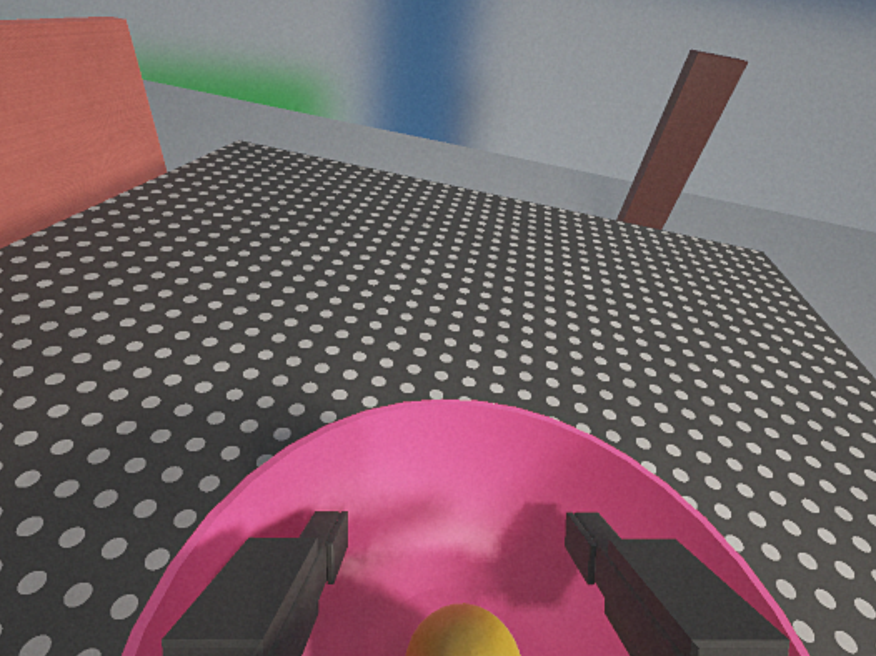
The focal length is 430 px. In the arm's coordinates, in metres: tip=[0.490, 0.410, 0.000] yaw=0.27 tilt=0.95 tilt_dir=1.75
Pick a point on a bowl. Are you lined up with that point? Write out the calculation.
Bowl: pixel (438, 545)
Going straight down, the gripper lands at: (442, 570)
Offset right in the image: about -0.001 m
Offset up in the image: about 0.010 m
Image right, in the arm's axes = (cos(yaw), sin(yaw)) = (cos(0.27), sin(0.27)) = (0.964, 0.267)
Image up, in the arm's axes = (-sin(yaw), cos(yaw)) = (-0.267, 0.964)
Move = offset right * image right + offset up * image up = -0.001 * (0.964, 0.267) + 0.010 * (-0.267, 0.964) = (-0.004, 0.009) m
Goal = tip + move = (0.490, 0.410) + (-0.004, 0.009) = (0.486, 0.419) m
Distance to move = sqrt((-0.004)^2 + 0.009^2) = 0.010 m
Lined up (within 0.02 m)? 0.010 < 0.02, so yes
